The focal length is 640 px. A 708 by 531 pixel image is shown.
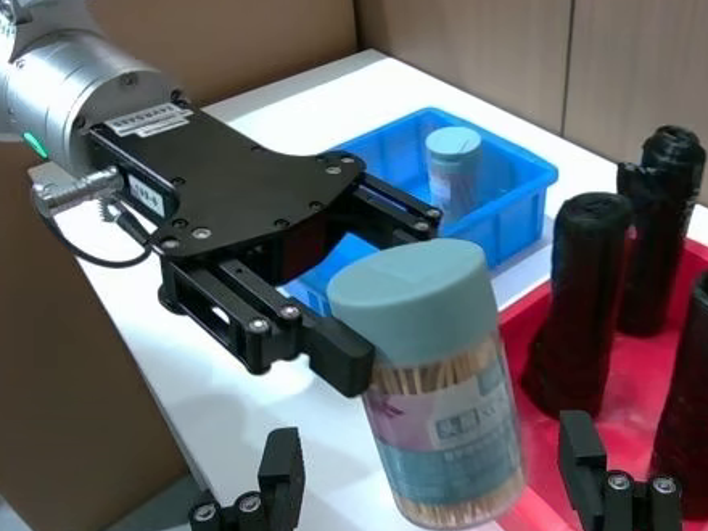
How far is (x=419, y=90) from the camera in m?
0.821

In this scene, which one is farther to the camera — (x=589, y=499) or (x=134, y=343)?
(x=134, y=343)

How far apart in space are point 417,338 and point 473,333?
1.7 centimetres

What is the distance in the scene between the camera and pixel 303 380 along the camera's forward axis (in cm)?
48.2

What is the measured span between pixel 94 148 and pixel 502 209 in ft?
1.087

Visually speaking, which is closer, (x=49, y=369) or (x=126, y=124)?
(x=126, y=124)

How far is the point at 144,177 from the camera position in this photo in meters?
0.234

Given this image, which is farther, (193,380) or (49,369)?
(49,369)

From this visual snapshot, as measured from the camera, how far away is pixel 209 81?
84.8 cm

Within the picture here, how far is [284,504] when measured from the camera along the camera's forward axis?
0.148m

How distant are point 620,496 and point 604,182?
54.3cm

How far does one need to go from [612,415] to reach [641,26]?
1.178ft

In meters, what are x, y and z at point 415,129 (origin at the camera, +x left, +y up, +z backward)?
(-0.062, 0.136, -0.626)

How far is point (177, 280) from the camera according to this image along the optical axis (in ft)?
0.660

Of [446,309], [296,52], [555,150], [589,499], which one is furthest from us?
[296,52]

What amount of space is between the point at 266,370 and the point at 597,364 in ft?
0.863

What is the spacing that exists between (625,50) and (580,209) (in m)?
0.331

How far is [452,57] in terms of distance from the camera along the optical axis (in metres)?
0.793

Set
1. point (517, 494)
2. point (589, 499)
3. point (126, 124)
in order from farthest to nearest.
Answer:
1. point (126, 124)
2. point (517, 494)
3. point (589, 499)

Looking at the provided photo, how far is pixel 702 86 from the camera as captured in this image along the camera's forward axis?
52.6 cm

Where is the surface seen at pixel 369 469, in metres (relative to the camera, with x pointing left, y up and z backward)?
(-0.011, -0.133, -0.420)

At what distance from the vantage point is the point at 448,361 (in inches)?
6.99

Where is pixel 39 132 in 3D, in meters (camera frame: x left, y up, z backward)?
(0.126, 0.054, -0.264)
